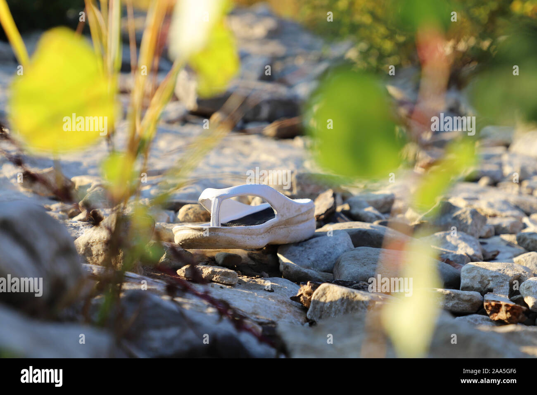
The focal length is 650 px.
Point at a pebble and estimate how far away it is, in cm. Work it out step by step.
Pixel: (210, 273)
Opposite edges: (178, 269), (238, 277)
Size in the image = √((238 - 178)² + (277 - 269)²) = 61 px
Physical size ≈ 8.6 cm
Distance = focal length · physical size / size in the image = 650 · 8.6 / 61 = 91.6 cm
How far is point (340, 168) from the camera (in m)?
0.354
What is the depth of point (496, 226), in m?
1.366
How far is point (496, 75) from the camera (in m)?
0.346
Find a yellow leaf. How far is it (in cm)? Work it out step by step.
Pixel: (61, 96)
Opposite edges: (57, 152), (66, 28)
Size in the image = √((66 - 57)² + (152 - 28)²) = 124 px
Physical size ≈ 7.7 cm
Distance = focal length · physical size / size in the image = 650 · 7.7 / 124 = 40.4 cm
